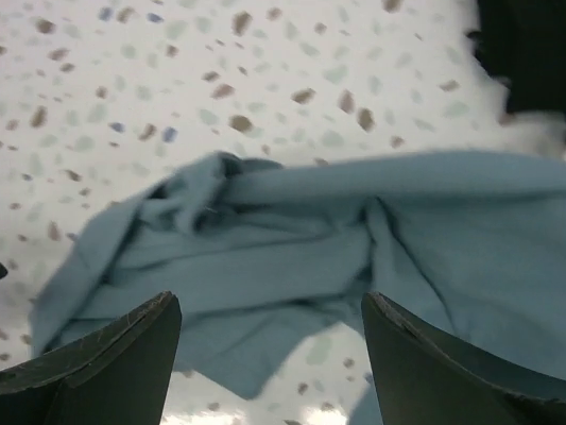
If the gripper were to line up with the blue cloth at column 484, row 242, would it shift left or right?
right
how far ahead of the gripper tips is the blue cloth along its axis
Round it.
roughly 3 in
